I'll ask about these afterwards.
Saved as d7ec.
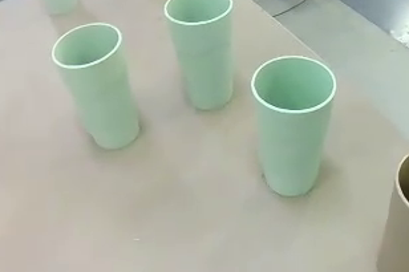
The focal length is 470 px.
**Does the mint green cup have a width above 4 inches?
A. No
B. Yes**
A.

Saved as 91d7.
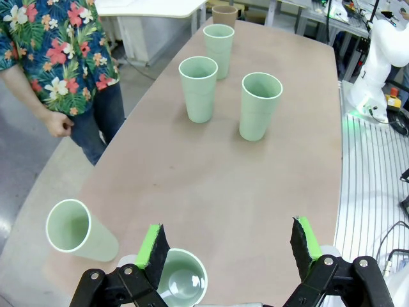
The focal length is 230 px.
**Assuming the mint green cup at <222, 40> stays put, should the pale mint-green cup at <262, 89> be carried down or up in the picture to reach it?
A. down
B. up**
B.

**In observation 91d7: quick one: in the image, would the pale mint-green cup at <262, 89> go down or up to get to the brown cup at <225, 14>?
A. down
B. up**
B.

